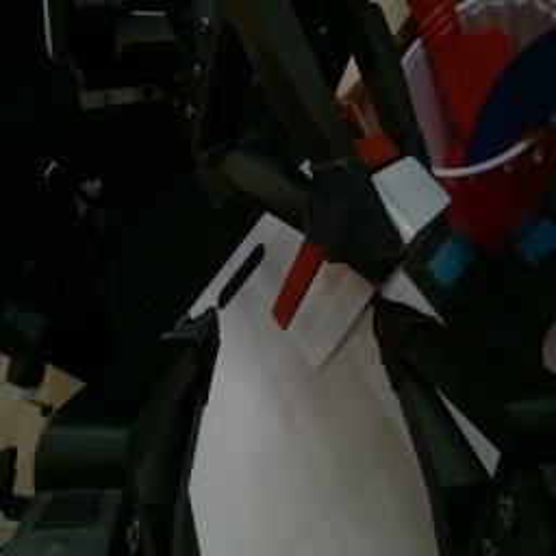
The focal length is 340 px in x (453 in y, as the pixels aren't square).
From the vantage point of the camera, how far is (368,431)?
0.267m

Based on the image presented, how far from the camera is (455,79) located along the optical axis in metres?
0.217

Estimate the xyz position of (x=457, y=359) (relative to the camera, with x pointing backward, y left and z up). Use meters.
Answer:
(-0.092, -0.048, -0.017)

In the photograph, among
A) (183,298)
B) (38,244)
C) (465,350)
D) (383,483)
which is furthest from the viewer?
(38,244)

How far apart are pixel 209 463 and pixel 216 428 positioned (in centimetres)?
2.6

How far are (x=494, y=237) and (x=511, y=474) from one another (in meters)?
0.191

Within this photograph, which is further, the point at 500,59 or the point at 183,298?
the point at 183,298

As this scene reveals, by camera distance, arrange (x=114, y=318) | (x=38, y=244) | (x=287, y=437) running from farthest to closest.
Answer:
(x=38, y=244) → (x=114, y=318) → (x=287, y=437)

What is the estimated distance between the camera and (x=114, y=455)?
0.233 feet

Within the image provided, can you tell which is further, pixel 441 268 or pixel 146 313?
pixel 146 313

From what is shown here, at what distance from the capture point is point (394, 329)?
126 millimetres

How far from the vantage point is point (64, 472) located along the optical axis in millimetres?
71

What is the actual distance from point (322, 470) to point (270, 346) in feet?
0.354

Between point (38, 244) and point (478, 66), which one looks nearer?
point (478, 66)

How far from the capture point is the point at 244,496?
313 millimetres

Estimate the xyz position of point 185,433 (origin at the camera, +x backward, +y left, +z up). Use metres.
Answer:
(-0.112, 0.031, -0.039)

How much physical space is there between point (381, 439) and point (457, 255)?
0.124m

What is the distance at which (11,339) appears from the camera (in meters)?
0.662

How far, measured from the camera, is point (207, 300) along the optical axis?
1.435ft

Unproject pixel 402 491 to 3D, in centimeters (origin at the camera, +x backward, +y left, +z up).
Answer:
(-23.9, -8.7, -11.4)

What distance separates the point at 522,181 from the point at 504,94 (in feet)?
0.135

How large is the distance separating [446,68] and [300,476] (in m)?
0.253

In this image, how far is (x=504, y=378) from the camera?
0.083 metres
